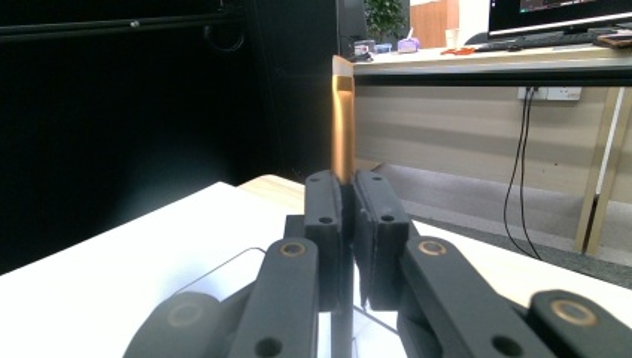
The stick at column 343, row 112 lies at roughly 9.7 centimetres from the camera.
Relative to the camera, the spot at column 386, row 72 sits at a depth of 112.3 centimetres.
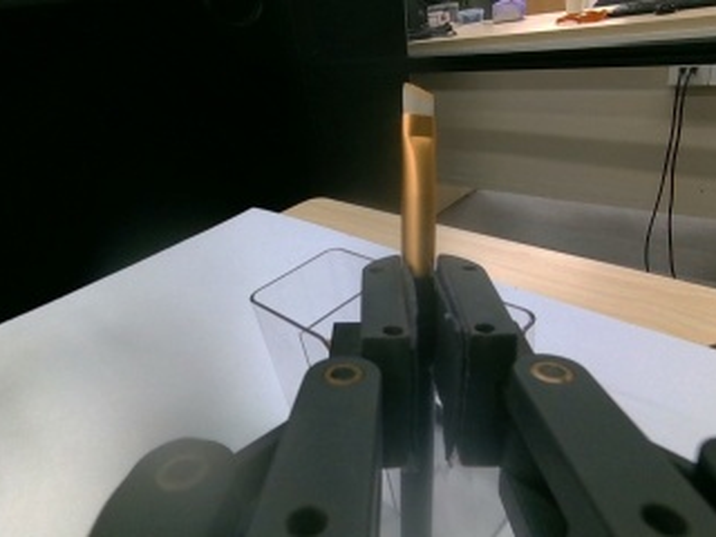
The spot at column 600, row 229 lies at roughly 155.3 centimetres from the camera.
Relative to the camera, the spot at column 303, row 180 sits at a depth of 152.8 centimetres.
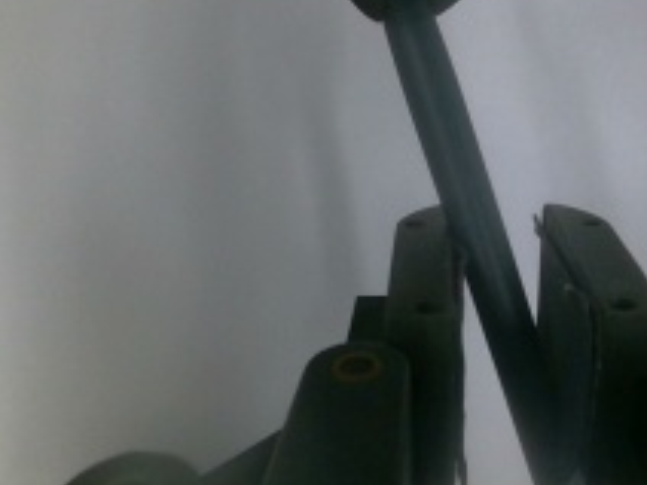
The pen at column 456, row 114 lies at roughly 8.6 centimetres from the camera.
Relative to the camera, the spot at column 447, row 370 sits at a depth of 6.5 centimetres.
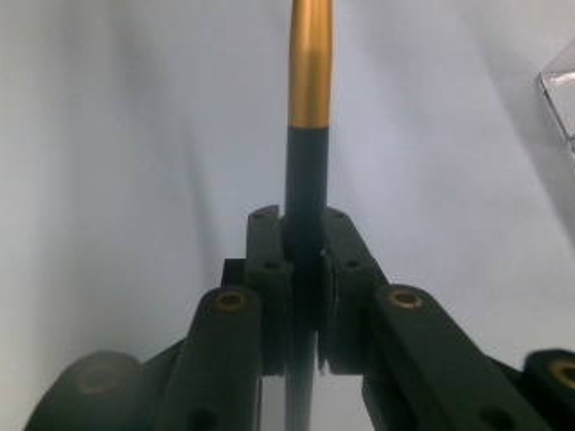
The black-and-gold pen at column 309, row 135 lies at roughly 6.7 centimetres from the camera.
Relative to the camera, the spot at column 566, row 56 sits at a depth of 19.4 centimetres.
